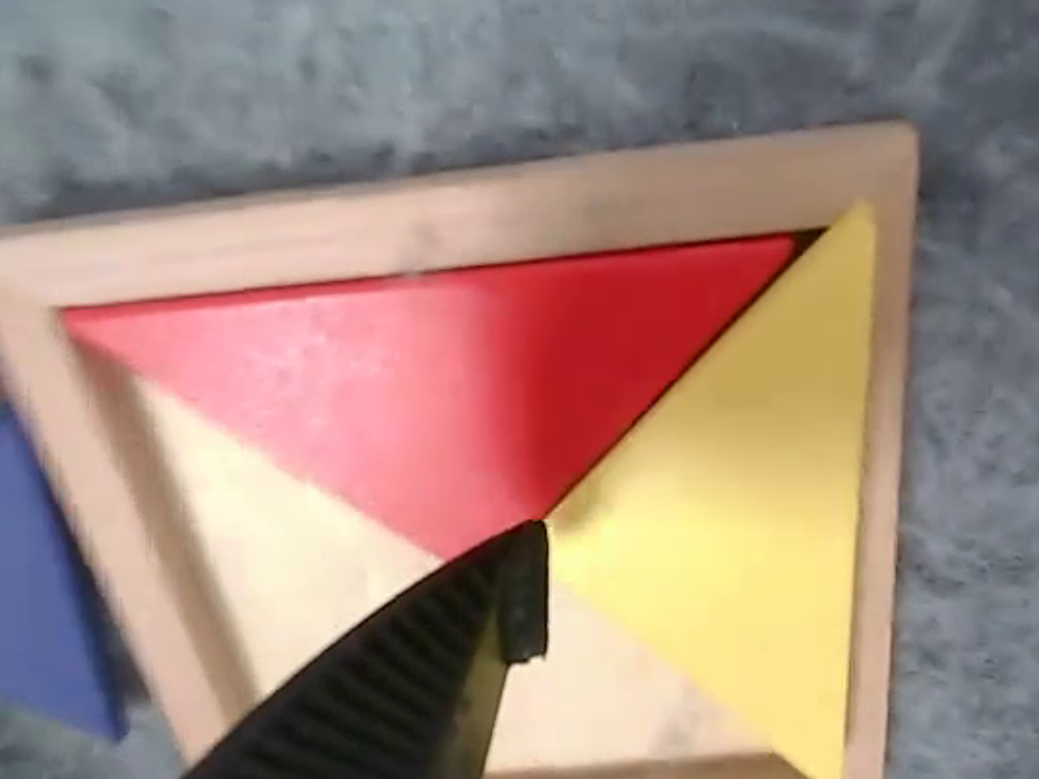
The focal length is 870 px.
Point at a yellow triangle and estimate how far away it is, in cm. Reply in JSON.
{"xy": [708, 535], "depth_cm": 13.1}
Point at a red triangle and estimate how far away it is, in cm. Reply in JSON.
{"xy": [444, 400], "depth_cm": 12.2}
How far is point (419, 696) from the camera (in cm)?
9.3
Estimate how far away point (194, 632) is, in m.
0.145
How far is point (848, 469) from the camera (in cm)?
12.5
